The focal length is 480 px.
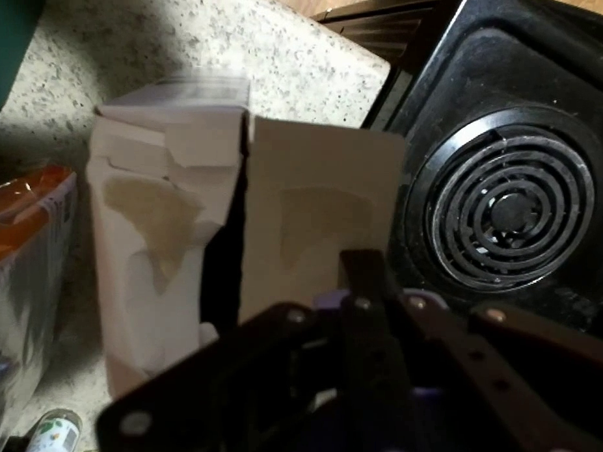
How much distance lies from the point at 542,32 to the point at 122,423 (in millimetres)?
423

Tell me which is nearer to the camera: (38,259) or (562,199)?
(38,259)

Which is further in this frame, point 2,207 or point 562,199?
point 562,199

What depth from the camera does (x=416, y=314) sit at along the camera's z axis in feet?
0.406

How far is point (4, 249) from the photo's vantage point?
31.1cm

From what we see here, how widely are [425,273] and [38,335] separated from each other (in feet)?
1.165

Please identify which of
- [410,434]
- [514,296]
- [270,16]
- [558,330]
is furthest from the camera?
[514,296]

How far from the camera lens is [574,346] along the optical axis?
111 millimetres

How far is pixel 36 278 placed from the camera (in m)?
0.358

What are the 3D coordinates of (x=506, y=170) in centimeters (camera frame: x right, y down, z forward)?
(18.0, -4.9, 43.3)

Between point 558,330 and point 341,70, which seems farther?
point 341,70

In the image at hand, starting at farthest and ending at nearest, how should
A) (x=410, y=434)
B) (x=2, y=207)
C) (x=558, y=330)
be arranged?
(x=2, y=207) > (x=558, y=330) > (x=410, y=434)

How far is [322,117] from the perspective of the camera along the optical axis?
0.450 m

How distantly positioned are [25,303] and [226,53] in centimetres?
26.1

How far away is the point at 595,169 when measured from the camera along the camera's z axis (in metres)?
0.453

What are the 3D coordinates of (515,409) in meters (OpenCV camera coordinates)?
(0.036, 0.031, 0.083)

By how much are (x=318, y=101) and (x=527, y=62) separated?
0.175 m

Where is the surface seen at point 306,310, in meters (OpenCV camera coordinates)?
(0.001, 0.022, 0.123)

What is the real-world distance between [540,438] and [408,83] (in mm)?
376

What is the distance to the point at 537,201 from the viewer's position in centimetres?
45.4

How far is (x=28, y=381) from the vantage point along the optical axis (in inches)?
15.57

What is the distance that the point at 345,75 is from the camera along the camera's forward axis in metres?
0.438

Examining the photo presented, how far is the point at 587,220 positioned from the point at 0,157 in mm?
549
